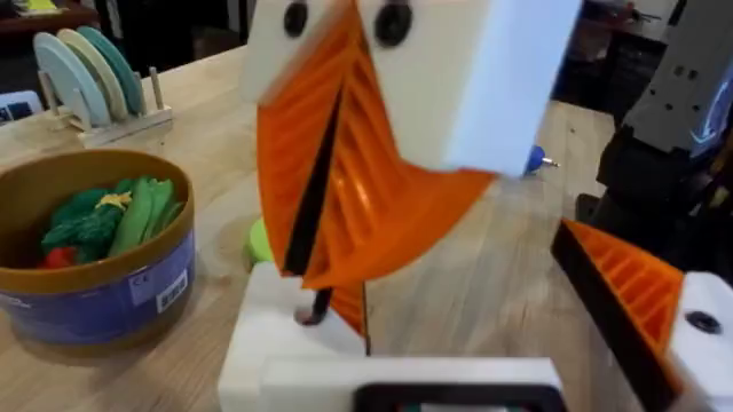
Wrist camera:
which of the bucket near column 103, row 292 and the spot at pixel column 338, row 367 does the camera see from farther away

bucket near column 103, row 292

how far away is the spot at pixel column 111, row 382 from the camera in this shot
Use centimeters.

28.1

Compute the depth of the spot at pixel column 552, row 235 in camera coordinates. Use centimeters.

48.8

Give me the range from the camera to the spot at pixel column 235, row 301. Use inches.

13.7

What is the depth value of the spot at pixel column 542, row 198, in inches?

21.7

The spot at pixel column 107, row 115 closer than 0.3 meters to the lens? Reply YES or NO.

NO

